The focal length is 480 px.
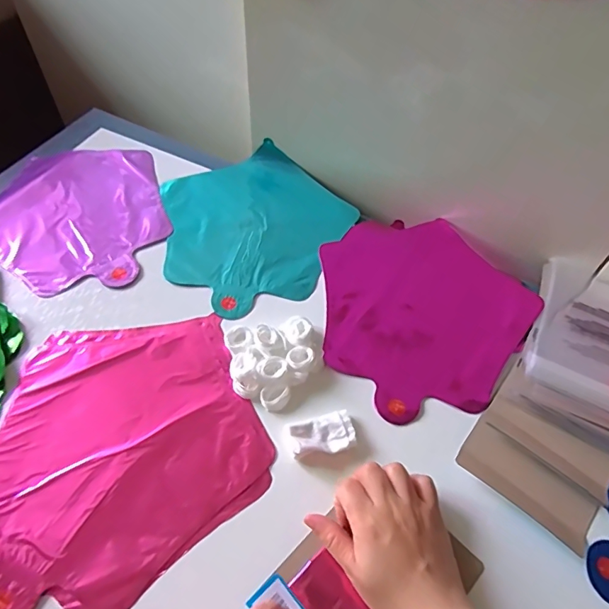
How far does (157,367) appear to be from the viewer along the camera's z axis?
17.96 inches

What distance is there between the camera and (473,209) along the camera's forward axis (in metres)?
0.638

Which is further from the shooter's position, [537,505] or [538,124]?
[538,124]

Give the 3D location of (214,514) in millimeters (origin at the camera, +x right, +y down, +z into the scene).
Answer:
(-73, 170, 385)

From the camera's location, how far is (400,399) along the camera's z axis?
0.448 metres

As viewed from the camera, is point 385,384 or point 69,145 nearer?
point 385,384

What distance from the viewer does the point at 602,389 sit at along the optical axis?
44.4cm

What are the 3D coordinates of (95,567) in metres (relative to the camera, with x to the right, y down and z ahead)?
(-0.158, 0.199, 0.360)

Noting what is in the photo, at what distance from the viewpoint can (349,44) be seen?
2.701 feet

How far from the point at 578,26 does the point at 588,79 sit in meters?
0.070

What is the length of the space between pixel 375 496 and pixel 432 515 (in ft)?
0.156

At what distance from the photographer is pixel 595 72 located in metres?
0.633

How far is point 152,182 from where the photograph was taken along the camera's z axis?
0.613 meters

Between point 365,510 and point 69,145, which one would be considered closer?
point 365,510

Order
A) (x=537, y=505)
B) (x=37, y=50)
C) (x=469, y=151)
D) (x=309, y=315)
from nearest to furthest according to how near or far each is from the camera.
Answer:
(x=537, y=505), (x=309, y=315), (x=469, y=151), (x=37, y=50)

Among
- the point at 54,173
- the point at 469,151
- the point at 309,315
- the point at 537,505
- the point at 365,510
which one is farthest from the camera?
the point at 469,151

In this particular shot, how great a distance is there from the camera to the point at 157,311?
0.496 m

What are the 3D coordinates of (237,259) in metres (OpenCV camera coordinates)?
(-0.077, -0.052, 0.545)

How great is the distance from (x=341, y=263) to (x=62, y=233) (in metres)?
0.326

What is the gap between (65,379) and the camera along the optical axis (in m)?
0.448

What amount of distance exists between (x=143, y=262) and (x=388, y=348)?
287 millimetres

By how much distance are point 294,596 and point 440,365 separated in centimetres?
24.2

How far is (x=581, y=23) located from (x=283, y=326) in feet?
1.887
